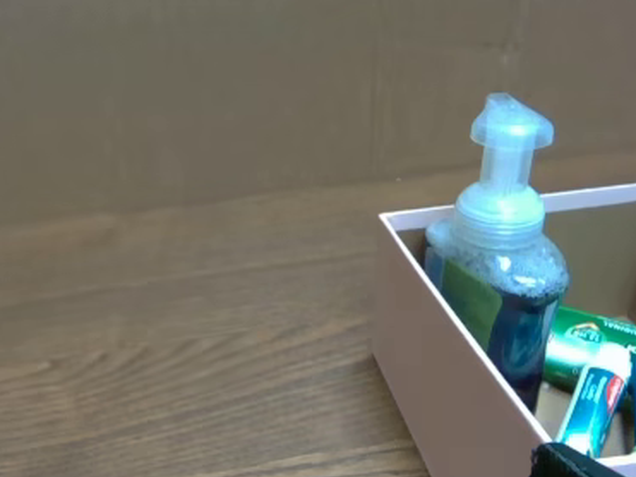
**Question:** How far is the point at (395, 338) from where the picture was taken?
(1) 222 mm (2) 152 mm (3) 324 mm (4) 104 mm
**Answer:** 3

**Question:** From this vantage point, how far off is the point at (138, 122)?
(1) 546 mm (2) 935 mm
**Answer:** 1

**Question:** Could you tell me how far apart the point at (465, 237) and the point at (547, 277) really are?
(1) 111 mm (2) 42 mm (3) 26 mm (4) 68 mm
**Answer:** 2

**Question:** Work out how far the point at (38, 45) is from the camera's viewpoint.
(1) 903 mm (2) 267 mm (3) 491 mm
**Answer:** 3

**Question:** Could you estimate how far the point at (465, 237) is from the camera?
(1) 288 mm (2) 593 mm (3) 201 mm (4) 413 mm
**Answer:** 1

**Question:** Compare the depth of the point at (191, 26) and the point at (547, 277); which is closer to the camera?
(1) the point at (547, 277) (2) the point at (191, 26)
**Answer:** 1

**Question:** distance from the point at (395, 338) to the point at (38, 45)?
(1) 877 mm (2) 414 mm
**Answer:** 2

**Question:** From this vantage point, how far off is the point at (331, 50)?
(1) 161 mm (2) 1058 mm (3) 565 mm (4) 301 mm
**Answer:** 3

